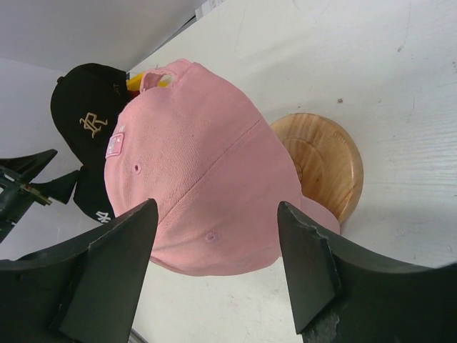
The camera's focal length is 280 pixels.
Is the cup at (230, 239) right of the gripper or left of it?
I can't tell, because I don't see any cup.
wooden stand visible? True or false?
True.
